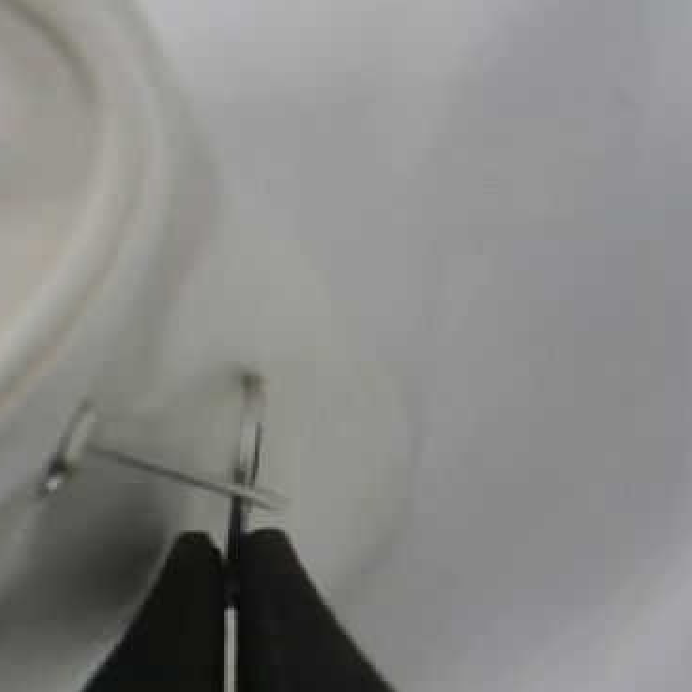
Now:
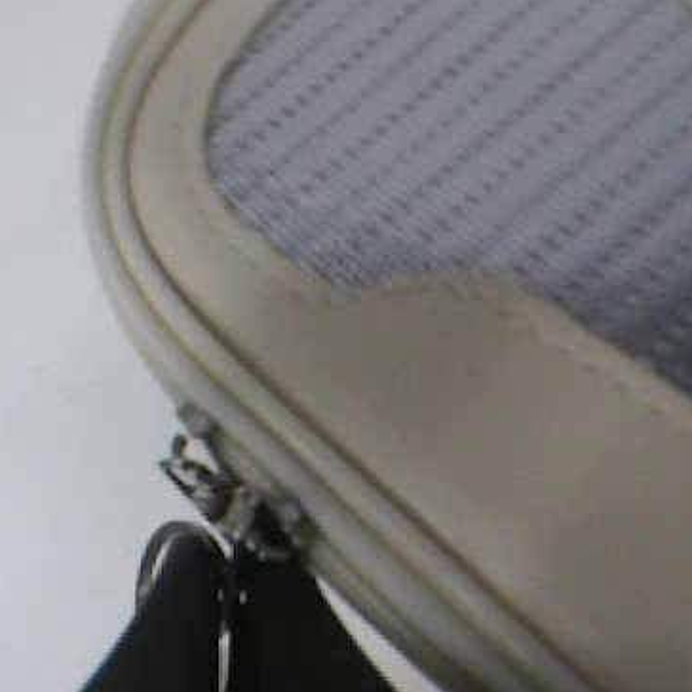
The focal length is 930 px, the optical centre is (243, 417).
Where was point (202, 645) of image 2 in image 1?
on the gripper
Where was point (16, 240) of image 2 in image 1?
out of view
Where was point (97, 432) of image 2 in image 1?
out of view
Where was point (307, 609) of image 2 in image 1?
on the gripper
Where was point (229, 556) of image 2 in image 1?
on the gripper
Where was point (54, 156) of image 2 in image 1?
out of view
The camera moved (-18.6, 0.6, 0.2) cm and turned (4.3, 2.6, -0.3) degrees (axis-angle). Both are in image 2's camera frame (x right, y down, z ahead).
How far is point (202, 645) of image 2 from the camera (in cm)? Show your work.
Same point in image 1: it moves with the camera, so can't triangulate
Depth ≈ 9.1 cm
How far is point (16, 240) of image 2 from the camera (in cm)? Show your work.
Same point in image 1: out of view, so can't triangulate
Depth ≈ 27.7 cm
